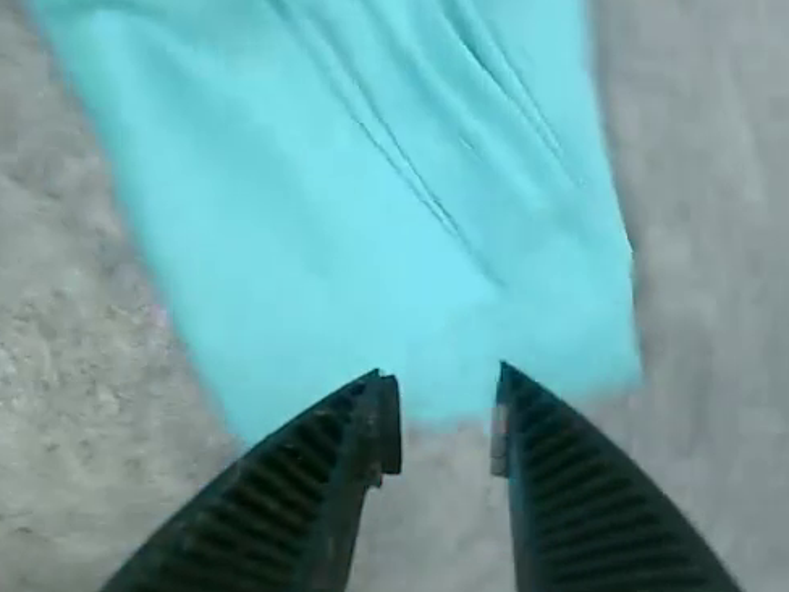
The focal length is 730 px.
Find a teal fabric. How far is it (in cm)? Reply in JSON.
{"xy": [340, 105], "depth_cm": 18.4}
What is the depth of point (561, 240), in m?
0.203
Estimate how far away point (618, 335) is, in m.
0.219
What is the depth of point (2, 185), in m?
0.190
